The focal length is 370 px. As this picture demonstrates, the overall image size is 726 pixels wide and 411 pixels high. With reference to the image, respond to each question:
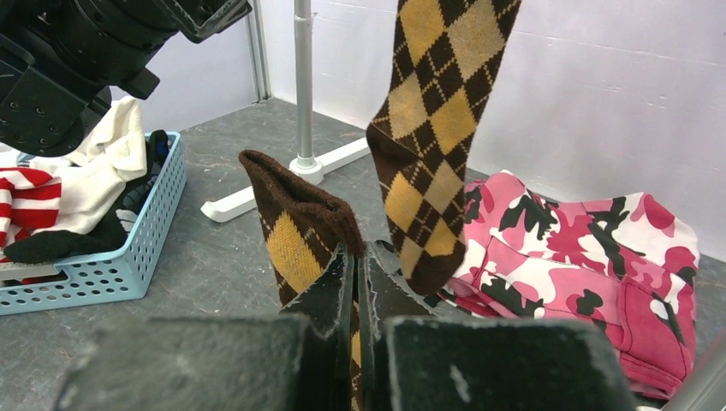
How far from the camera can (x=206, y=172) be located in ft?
2.168

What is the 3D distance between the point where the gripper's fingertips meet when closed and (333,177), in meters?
0.514

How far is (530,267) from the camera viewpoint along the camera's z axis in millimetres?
447

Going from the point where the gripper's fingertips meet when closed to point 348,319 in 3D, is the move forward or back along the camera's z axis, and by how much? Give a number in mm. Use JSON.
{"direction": "back", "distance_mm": 76}

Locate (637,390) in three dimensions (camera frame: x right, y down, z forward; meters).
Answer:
(0.258, 0.172, 0.342)

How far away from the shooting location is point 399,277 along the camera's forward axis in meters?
0.470

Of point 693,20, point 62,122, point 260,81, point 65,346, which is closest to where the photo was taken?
point 62,122

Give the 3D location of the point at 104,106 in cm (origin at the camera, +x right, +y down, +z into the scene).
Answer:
(-19.9, -7.8, 28.5)

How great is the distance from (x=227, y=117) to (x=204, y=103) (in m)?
0.099

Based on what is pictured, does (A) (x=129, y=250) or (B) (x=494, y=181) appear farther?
(B) (x=494, y=181)

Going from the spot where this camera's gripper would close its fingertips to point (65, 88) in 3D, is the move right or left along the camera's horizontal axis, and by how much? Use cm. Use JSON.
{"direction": "left", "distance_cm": 19.3}

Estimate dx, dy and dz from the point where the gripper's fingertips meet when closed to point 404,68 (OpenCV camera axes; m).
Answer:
(0.031, -0.112, 0.105)

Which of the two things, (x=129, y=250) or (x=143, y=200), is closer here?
(x=129, y=250)

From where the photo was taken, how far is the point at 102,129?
1.509ft

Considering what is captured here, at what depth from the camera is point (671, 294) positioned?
1.377ft

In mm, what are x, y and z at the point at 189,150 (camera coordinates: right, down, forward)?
(-337, -111, 725)

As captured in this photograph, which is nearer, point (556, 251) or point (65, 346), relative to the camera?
point (65, 346)

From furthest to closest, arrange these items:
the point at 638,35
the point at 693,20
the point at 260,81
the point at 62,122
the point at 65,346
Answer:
1. the point at 260,81
2. the point at 638,35
3. the point at 693,20
4. the point at 65,346
5. the point at 62,122

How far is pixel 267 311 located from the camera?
16.73 inches

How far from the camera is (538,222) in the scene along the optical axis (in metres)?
0.518

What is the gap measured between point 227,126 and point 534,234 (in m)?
0.653

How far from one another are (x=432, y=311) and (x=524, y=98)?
1.295 feet

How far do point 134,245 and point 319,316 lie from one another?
0.412m

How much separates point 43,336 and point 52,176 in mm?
185

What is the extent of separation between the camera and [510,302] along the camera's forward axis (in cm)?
39.4

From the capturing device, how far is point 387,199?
30.3 cm

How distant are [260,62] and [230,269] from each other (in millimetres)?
665
